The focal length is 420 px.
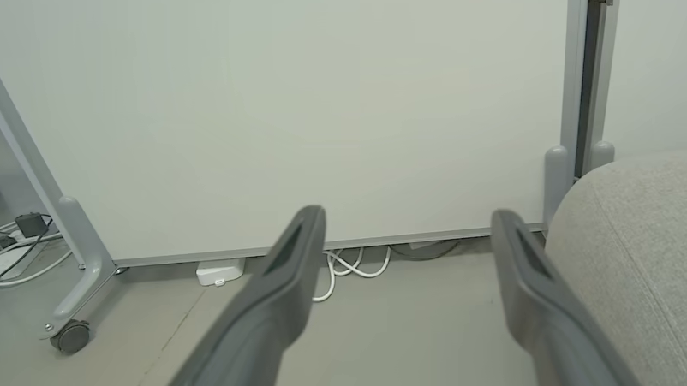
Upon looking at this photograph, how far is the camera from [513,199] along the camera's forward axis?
0.76 meters

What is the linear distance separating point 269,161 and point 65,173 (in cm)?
40.7

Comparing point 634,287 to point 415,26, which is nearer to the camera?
point 634,287

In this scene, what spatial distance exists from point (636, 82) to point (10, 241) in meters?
1.59

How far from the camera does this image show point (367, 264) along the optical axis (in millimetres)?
906

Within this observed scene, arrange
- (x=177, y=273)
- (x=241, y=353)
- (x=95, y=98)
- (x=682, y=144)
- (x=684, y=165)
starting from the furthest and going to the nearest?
(x=177, y=273) > (x=95, y=98) > (x=682, y=144) > (x=684, y=165) > (x=241, y=353)

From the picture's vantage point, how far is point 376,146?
750 millimetres

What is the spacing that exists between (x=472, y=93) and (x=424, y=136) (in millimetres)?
110

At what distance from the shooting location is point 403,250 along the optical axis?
0.92 metres

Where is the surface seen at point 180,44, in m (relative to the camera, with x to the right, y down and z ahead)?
(-0.258, -0.239, 0.718)

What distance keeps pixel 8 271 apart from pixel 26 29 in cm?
73.6

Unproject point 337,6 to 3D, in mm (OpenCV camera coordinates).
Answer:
(-7, -284, 644)

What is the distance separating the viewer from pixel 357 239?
860 millimetres

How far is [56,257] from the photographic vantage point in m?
1.22

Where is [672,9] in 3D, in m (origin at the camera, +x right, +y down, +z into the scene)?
(0.490, -0.279, 0.552)

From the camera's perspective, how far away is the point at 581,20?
23.16 inches

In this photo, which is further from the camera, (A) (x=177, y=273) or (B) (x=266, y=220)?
(A) (x=177, y=273)

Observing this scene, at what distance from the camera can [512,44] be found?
0.62m

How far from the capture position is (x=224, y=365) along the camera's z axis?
6.9 cm

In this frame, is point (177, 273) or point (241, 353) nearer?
point (241, 353)

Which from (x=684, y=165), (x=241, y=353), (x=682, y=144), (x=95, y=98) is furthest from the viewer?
(x=95, y=98)

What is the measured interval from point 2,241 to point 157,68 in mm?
918

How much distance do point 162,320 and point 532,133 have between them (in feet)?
2.63
